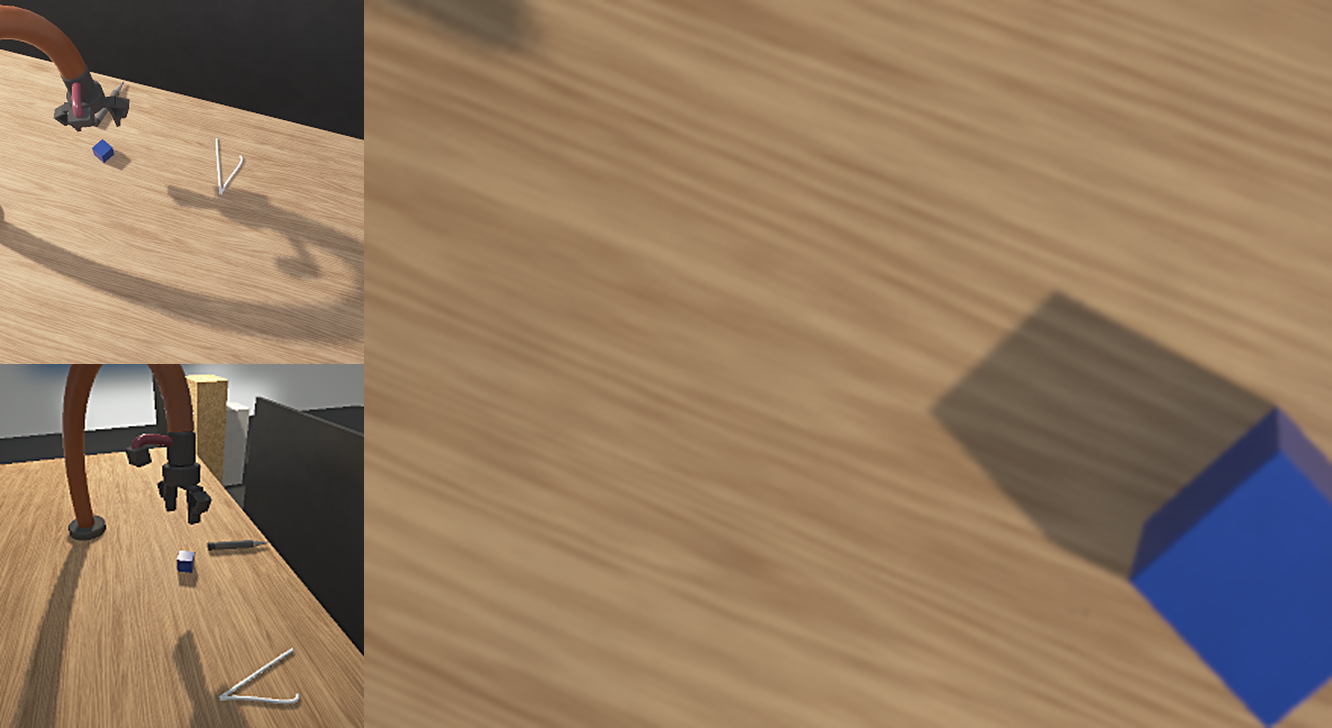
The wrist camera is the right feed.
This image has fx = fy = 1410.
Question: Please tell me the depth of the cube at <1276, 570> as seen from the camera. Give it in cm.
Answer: 20.6 cm

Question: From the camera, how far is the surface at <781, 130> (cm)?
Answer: 24.8 cm

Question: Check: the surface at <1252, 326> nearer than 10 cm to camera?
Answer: no

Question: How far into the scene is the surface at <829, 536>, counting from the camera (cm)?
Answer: 25.9 cm

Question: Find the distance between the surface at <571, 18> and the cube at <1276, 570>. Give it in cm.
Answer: 15.3 cm

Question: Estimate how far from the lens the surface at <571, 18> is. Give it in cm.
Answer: 25.5 cm

